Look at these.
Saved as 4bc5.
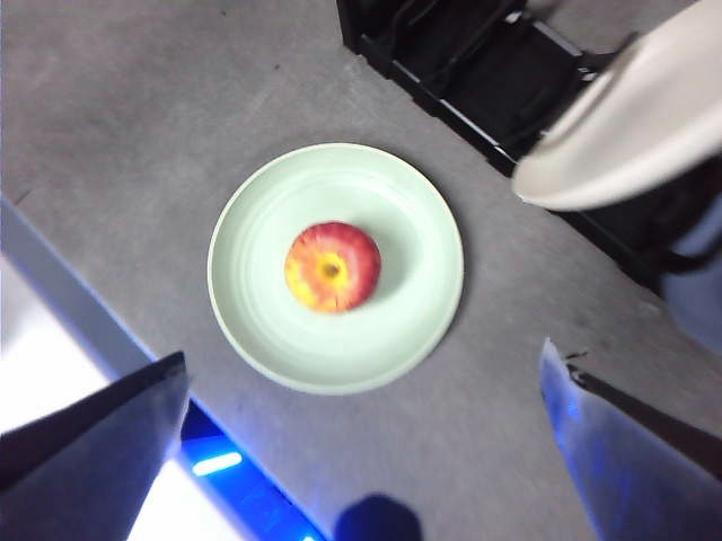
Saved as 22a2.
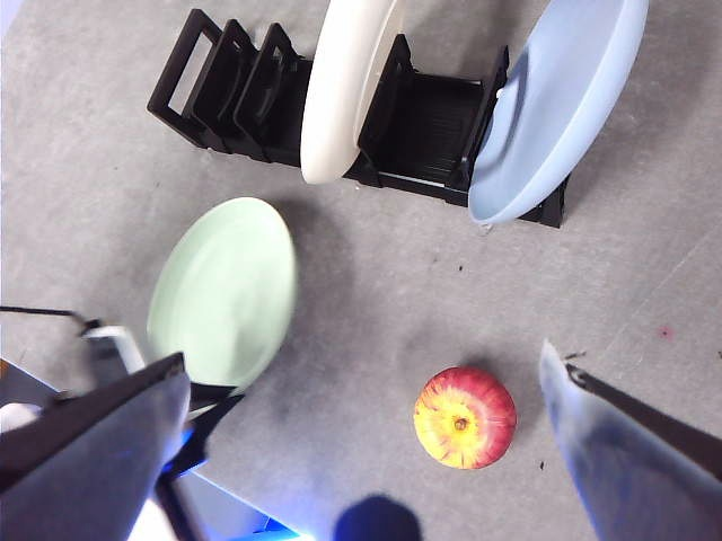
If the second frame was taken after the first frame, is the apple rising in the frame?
no

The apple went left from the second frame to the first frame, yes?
yes

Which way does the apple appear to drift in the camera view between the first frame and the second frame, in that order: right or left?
right

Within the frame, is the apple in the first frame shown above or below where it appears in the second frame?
above

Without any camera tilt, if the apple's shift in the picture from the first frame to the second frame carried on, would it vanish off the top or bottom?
bottom

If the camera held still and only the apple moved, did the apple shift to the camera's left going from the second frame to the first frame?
yes

